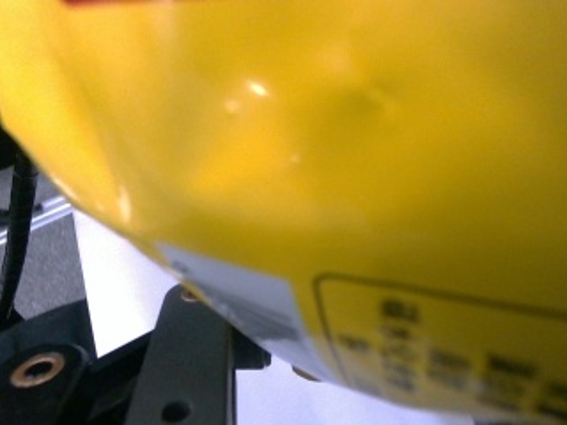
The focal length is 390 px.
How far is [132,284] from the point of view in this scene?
197 mm

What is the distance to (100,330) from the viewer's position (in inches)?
7.29

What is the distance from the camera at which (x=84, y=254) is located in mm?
214

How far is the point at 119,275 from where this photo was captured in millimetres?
201

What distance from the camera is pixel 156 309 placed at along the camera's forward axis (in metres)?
0.186

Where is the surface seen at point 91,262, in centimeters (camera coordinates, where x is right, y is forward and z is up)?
(-10.2, 21.0, -2.7)

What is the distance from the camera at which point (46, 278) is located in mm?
1119

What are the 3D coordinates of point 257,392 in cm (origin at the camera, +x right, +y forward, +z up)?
(-1.0, 15.5, -7.2)

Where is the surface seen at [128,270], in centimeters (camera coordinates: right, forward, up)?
(-8.0, 20.2, -3.0)

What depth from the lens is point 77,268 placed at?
1.128 m

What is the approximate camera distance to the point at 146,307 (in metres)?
0.188

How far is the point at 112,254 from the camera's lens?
21.1 cm
